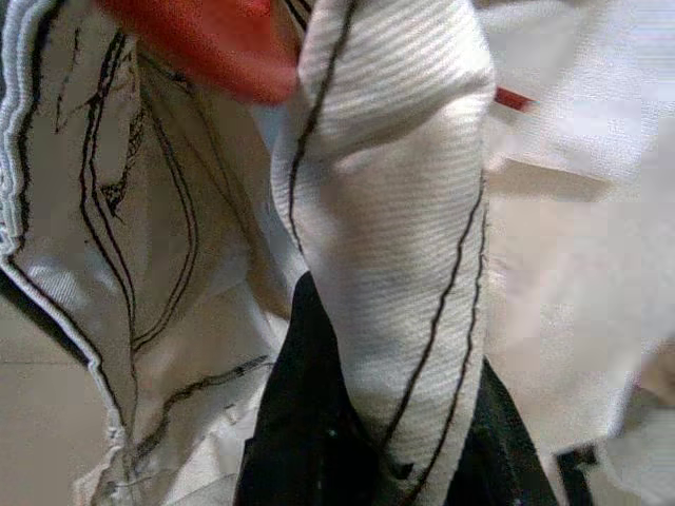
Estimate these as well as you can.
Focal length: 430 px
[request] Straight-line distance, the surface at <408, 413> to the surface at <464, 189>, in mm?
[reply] 31 millimeters
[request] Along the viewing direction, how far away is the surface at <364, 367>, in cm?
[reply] 5.7 centimeters
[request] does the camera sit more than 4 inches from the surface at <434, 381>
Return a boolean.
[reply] False
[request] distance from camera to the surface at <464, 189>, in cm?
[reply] 5.7 centimeters
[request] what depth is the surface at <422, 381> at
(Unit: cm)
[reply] 5.6 centimeters
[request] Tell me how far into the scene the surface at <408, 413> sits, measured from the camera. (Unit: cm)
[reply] 5.6 centimeters
